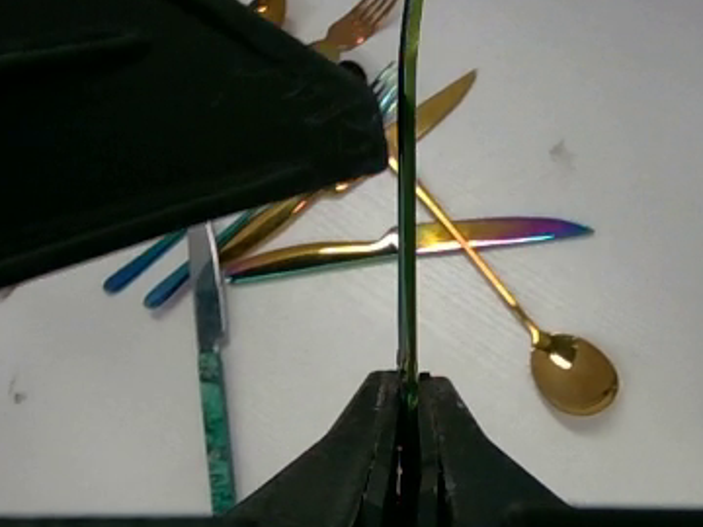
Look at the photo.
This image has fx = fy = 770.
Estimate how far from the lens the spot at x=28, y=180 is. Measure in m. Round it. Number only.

0.10

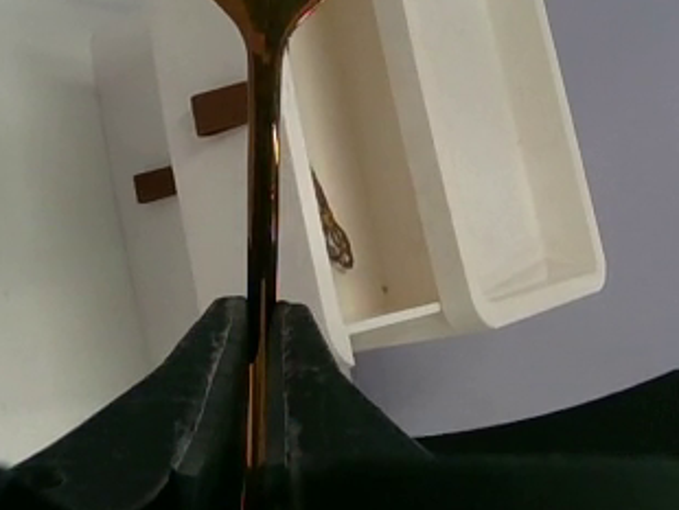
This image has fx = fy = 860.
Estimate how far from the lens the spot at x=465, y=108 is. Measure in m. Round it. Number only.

0.58

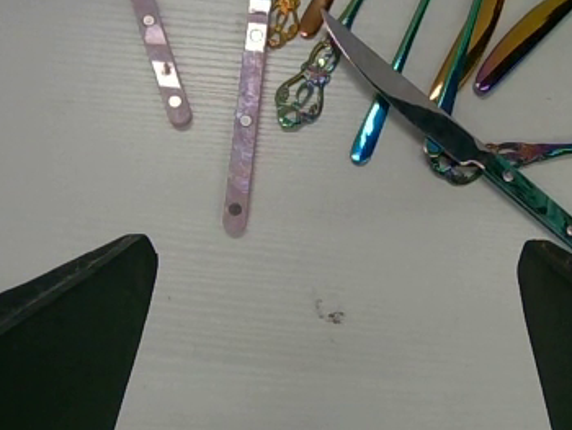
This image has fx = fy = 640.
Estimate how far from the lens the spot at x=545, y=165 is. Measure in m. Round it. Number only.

0.34

